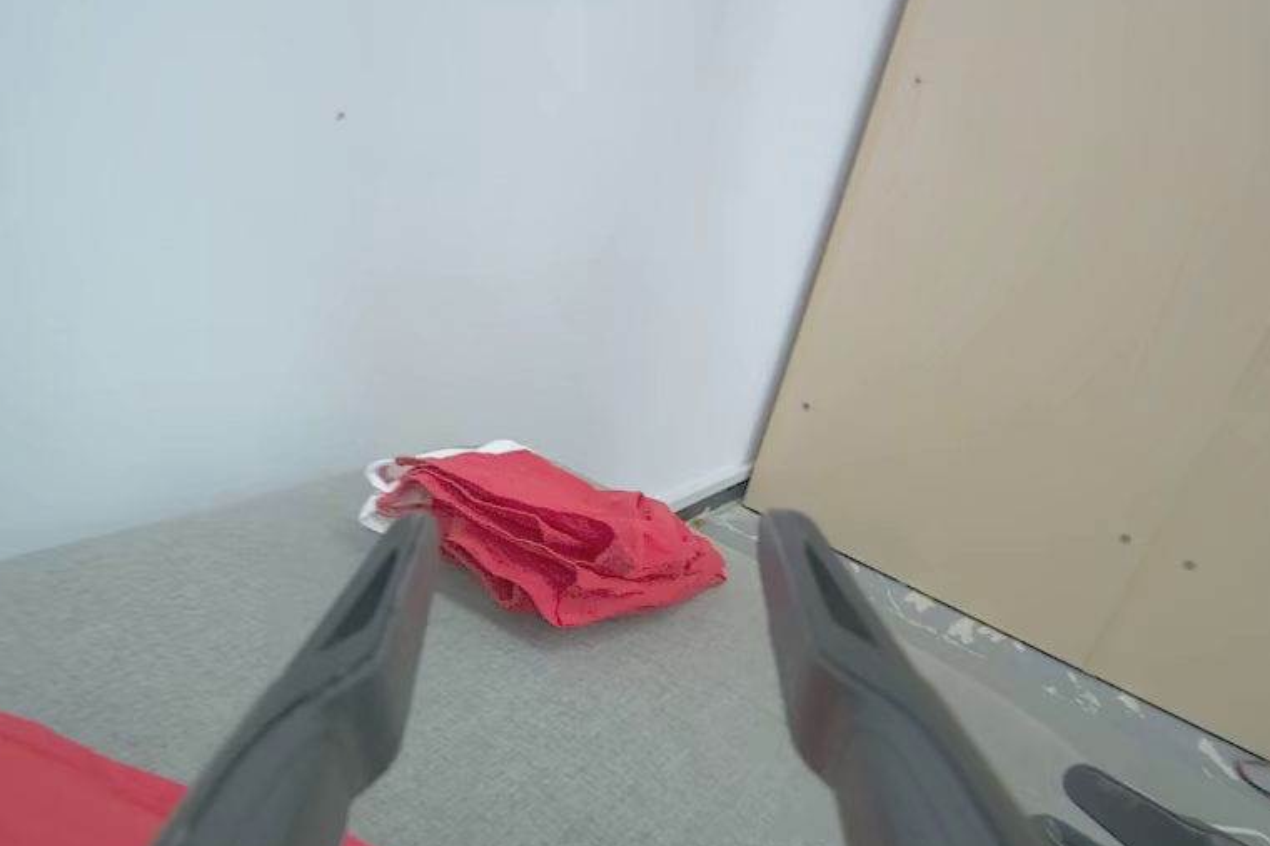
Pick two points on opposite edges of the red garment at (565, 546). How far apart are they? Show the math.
Actual size ~ 16.2 cm
Opposite edges: (401, 485), (693, 595)
Size in the image = sqrt((693 - 401)**2 + (595 - 485)**2) = 312 px
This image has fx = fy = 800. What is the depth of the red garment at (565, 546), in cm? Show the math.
Distance = focal length * actual size / size in the image = 800 * 16.2 / 312 = 41.5 cm
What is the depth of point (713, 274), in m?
1.110
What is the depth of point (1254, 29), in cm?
103.6
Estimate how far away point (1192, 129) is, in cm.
109.7
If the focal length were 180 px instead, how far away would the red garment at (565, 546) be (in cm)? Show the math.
Distance = focal length * actual size / size in the image = 180 * 16.2 / 312 = 9.3 cm
